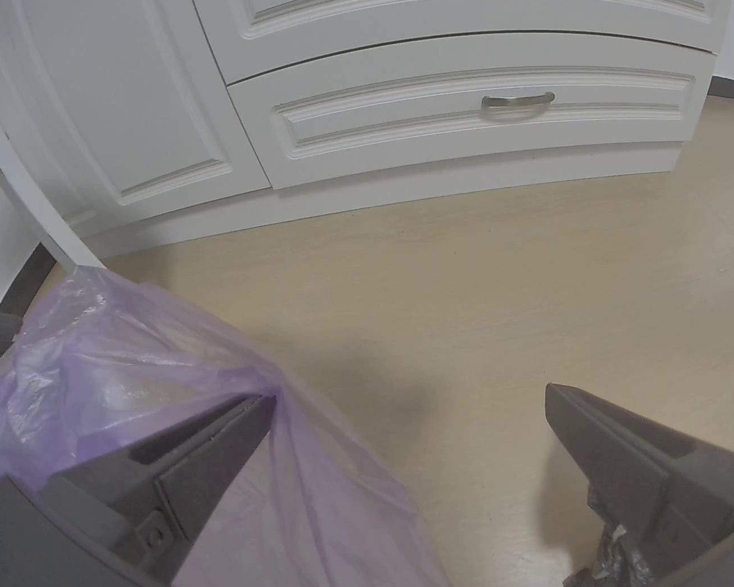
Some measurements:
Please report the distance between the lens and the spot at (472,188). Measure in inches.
18.0 inches
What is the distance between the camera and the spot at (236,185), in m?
0.457 meters
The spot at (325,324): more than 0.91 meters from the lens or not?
no
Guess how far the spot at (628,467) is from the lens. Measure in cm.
4.8 centimeters
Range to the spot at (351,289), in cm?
41.1 centimeters
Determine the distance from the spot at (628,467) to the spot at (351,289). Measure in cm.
37.5 centimeters
